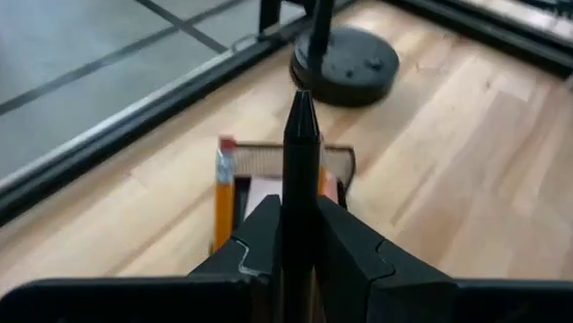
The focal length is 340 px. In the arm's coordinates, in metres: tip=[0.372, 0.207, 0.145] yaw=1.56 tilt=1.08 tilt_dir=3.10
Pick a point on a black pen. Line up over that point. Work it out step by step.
Black pen: pixel (300, 168)
Going straight down, the gripper lands at: (303, 213)
Gap right in the picture ≈ -0.004 m
Gap up in the picture ≈ -0.001 m
Picture right, in the arm's axes = (cos(yaw), sin(yaw)) = (cos(1.56), sin(1.56)) = (0.011, 1.000)
Picture up, in the arm's axes = (-sin(yaw), cos(yaw)) = (-1.000, 0.011)
Move = gap right × picture right + gap up × picture up = -0.004 × (0.011, 1.000) + (-0.001) × (-1.000, 0.011) = (0.001, -0.004) m
Goal = tip + move = (0.372, 0.207) + (0.001, -0.004) = (0.373, 0.203) m
Length of the move = √(0.001² + (-0.004)²) = 0.004 m
Lined up before moving (within 0.02 m)? 0.004 < 0.02, so yes
